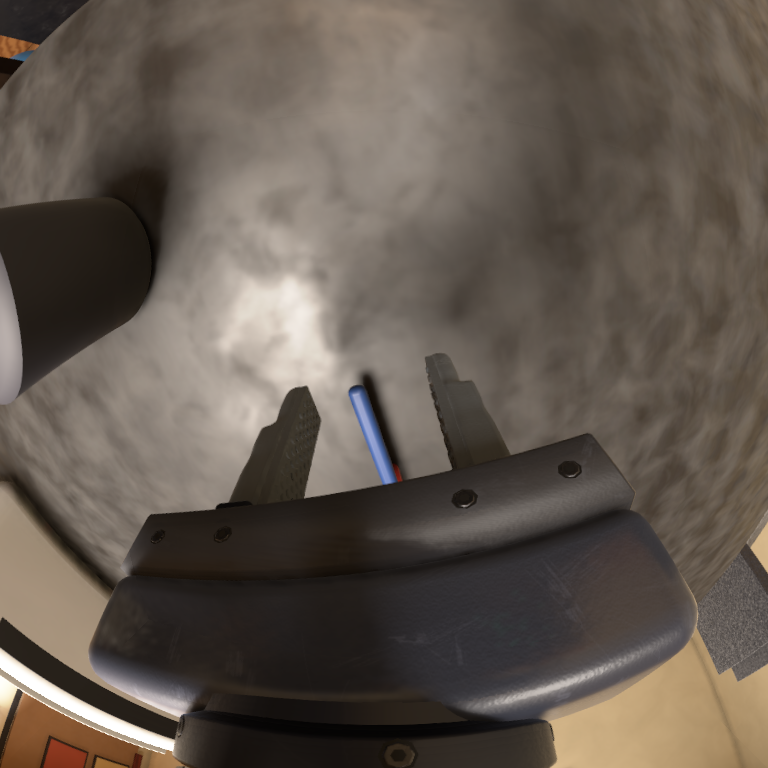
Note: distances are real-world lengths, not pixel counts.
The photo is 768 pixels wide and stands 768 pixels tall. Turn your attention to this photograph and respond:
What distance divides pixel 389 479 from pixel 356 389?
0.065 m

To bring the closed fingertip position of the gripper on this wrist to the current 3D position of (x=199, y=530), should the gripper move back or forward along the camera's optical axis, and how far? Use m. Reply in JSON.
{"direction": "back", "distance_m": 0.090}

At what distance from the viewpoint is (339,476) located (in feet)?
0.754

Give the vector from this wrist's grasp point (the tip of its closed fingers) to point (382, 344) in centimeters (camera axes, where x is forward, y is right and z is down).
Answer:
(3.1, 0.5, -2.4)

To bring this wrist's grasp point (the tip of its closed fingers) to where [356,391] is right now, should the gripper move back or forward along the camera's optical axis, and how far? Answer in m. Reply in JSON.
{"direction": "forward", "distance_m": 0.027}

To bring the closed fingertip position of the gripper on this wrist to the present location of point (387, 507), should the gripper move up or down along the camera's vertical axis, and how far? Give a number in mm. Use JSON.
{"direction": "down", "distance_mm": 20}

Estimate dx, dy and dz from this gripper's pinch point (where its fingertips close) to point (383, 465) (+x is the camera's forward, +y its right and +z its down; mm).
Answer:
(49, 6, 46)

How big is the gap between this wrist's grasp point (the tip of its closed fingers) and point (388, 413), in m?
0.054

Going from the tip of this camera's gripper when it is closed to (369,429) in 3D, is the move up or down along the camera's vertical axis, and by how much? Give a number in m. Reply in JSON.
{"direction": "down", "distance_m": 0.023}

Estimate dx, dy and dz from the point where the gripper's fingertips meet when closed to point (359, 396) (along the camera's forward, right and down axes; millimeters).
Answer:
(27, -7, 4)

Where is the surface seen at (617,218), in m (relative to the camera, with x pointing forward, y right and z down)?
(0.151, 0.133, -0.094)

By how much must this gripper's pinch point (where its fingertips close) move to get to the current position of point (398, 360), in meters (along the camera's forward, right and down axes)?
(0.035, 0.014, -0.016)

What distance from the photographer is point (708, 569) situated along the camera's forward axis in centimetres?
39.5

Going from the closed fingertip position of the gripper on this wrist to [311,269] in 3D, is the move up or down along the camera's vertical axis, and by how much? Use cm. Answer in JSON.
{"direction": "up", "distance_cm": 6.1}

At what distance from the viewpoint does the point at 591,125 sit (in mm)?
127

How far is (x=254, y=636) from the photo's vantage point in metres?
0.041

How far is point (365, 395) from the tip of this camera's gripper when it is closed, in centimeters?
2.9

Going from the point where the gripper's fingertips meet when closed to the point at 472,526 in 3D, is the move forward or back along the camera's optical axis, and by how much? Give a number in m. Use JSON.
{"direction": "back", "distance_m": 0.103}
